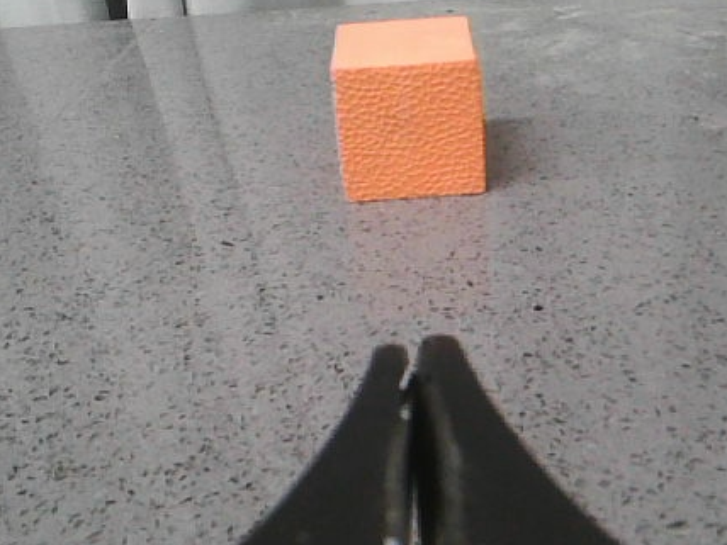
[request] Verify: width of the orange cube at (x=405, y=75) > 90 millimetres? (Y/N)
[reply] N
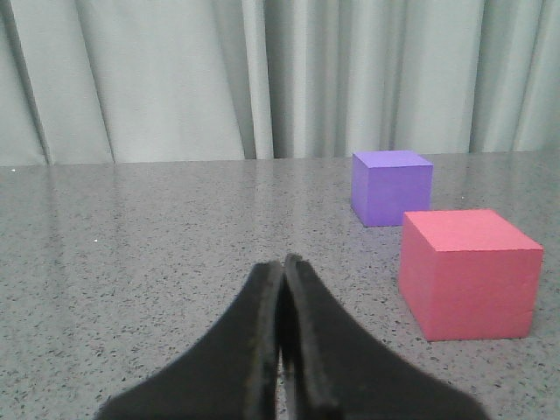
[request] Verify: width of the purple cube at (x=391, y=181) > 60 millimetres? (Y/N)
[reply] Y
